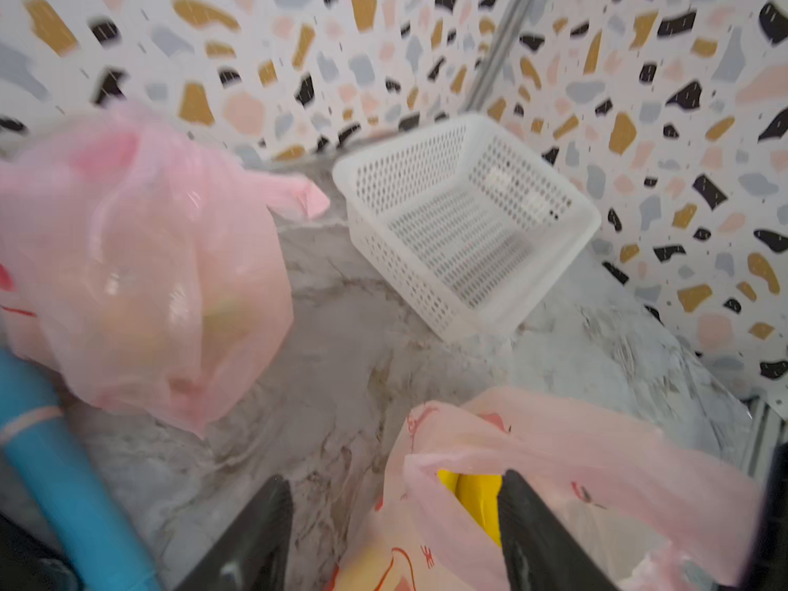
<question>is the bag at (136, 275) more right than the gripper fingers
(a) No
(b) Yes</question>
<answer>a</answer>
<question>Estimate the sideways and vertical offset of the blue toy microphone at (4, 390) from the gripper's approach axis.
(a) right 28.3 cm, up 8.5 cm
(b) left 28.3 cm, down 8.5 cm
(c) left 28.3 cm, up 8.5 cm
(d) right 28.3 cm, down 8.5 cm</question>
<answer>b</answer>
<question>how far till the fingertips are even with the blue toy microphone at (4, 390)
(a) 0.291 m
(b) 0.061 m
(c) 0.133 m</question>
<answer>c</answer>
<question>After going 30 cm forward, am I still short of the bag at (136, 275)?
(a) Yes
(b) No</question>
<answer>b</answer>
